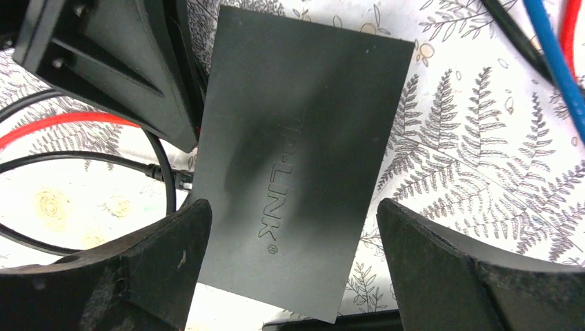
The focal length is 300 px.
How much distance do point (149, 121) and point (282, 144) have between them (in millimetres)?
75

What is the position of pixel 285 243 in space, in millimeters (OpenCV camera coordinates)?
(-6, 42, 169)

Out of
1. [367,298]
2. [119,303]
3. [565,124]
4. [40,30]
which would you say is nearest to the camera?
[119,303]

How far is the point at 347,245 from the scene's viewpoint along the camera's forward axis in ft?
0.54

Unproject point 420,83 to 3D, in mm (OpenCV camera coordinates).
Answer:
(70, -48, 167)

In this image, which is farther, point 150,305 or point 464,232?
point 464,232

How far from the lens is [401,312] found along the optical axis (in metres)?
0.12

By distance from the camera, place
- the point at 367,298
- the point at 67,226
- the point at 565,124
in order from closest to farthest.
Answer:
the point at 565,124 → the point at 367,298 → the point at 67,226

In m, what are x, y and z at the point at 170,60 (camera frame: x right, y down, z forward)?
(-0.060, -0.052, 0.143)

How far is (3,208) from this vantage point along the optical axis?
0.23m

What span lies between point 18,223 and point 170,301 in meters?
0.21

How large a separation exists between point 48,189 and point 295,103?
0.20 meters

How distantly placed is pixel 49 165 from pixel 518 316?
273 mm

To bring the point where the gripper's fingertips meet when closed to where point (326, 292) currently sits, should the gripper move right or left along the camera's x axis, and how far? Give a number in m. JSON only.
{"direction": "right", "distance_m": 0.019}

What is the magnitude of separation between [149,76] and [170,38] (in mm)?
24

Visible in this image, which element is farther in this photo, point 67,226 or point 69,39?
point 67,226

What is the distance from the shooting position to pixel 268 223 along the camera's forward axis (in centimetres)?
16.9

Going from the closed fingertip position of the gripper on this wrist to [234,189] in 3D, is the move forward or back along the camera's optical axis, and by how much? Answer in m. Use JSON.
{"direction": "forward", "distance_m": 0.018}

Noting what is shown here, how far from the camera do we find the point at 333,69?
148 mm

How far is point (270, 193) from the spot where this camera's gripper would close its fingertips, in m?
0.02

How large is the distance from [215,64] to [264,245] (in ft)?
0.34

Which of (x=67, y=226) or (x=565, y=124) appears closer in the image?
(x=565, y=124)

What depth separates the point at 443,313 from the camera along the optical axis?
0.275 feet

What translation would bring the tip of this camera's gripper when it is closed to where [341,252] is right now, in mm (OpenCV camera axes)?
(26, 28, 16)

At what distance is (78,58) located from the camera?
141mm

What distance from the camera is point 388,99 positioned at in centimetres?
14.7

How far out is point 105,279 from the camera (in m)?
0.07
